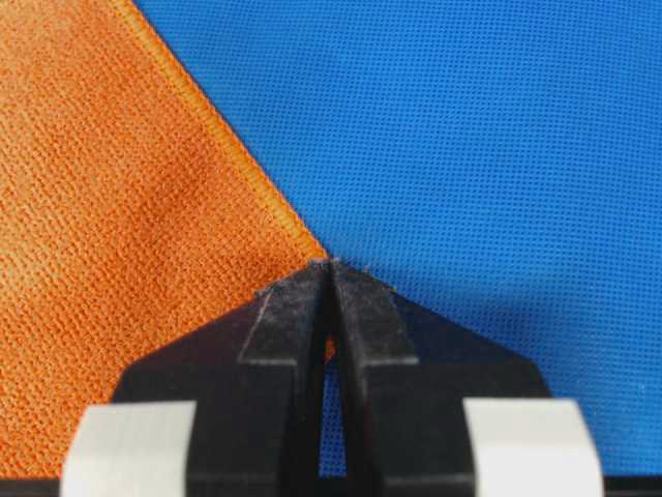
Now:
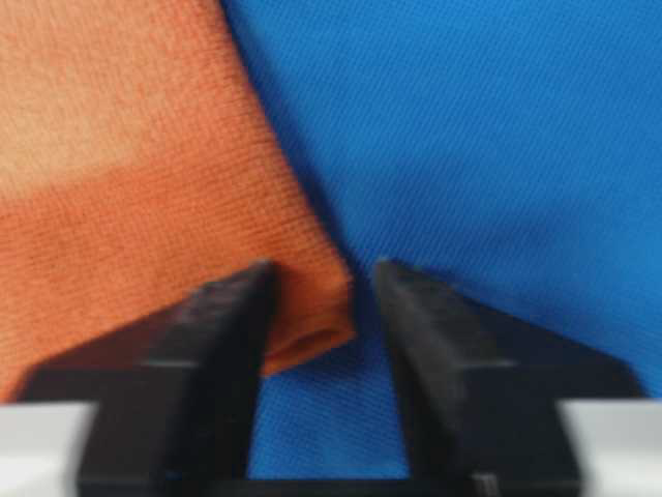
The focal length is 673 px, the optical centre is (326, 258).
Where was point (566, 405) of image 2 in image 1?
on the gripper
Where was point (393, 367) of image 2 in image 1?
on the gripper
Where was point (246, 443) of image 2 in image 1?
on the gripper
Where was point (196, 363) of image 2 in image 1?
on the gripper
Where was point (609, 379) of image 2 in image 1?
on the gripper
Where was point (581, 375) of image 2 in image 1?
on the gripper
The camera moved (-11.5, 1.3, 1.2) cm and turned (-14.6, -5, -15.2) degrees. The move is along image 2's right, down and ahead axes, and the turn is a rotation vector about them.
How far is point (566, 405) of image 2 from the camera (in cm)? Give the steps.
Match in image 1: it moves with the camera, so can't triangulate
Depth by eye: about 8.0 cm
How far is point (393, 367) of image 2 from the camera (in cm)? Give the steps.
Match in image 1: it moves with the camera, so can't triangulate
Depth by eye: about 14.1 cm
